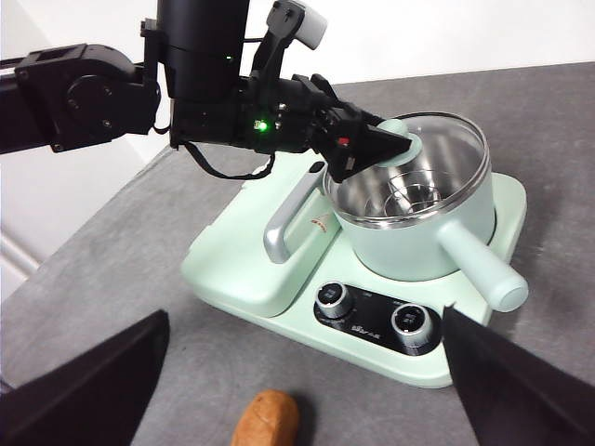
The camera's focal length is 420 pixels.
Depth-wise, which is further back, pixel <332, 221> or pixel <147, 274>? Pixel <147, 274>
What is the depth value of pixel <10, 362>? Around 664 millimeters
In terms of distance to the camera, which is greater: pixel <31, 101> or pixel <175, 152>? Pixel <175, 152>
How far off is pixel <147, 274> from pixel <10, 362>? Around 251 millimeters
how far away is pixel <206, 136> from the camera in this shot Around 328 millimeters
